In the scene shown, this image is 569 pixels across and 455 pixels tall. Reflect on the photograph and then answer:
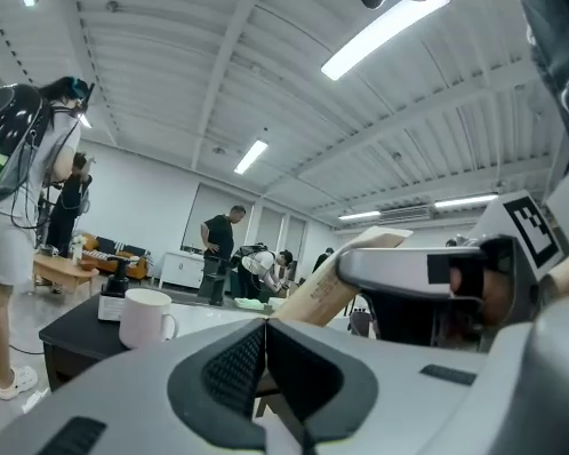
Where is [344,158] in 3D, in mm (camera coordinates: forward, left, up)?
(2863, -1044, 1186)

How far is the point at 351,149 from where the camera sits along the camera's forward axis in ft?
7.860

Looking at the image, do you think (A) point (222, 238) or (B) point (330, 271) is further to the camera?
(A) point (222, 238)

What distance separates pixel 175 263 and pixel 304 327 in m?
3.661

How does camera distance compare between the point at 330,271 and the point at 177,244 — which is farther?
the point at 177,244

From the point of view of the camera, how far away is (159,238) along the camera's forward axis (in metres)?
3.228

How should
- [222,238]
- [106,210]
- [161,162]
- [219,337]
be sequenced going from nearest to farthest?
[219,337] < [222,238] < [106,210] < [161,162]

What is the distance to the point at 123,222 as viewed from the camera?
279.3 centimetres

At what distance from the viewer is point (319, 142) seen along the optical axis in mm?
2631

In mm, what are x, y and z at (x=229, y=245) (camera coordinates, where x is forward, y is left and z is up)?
(2236, 743, -238)

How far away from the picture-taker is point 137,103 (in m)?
1.844

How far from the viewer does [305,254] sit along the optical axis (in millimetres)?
5161

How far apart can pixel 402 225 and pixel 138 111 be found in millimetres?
6110

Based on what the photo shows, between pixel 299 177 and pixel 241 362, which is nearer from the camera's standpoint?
pixel 241 362

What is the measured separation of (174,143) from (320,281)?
4.004 meters

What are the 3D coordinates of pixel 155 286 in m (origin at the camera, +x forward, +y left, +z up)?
(2.794, 2.562, -1.185)

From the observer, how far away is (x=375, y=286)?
113mm

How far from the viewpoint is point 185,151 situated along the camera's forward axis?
3191 millimetres

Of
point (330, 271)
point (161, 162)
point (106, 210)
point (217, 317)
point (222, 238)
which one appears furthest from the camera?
point (161, 162)

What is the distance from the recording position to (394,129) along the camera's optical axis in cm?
183.4

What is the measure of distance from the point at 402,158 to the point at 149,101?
4070 millimetres

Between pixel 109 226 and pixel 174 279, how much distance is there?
1900 mm

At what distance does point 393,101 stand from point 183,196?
4188mm
